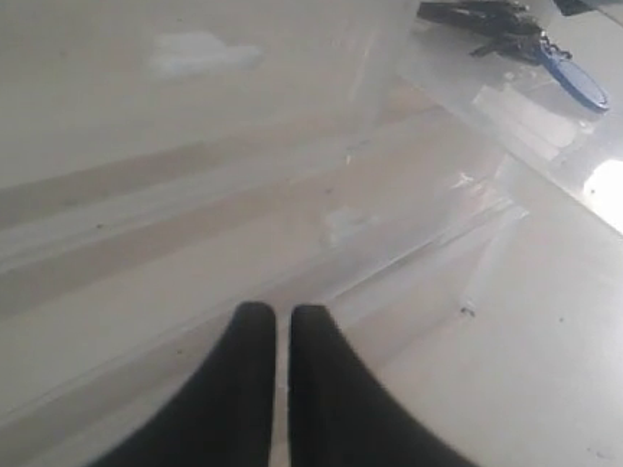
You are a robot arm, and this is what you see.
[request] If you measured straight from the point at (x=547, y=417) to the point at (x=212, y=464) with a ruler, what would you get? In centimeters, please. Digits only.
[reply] 32.6
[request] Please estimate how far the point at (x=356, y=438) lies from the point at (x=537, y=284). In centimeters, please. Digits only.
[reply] 40.8
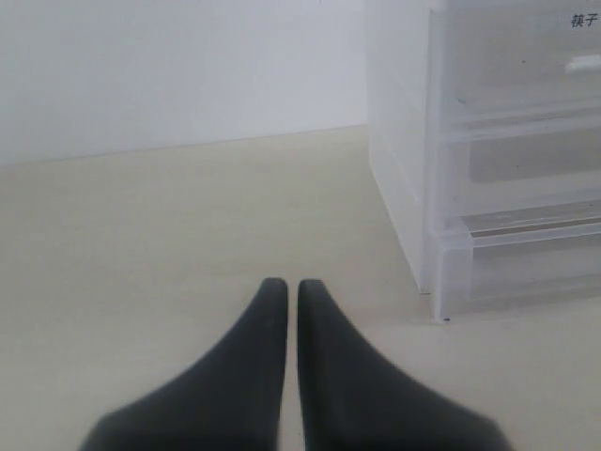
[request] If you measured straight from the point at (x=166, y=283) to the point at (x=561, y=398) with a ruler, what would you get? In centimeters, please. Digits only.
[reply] 31.2
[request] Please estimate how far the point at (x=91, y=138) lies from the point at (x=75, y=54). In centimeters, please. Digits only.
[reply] 11.4
